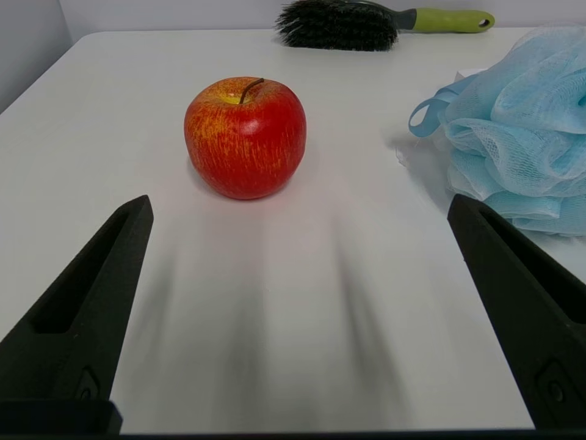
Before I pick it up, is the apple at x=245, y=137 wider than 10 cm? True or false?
False.
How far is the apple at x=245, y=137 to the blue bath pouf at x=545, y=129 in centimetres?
16.1 cm.
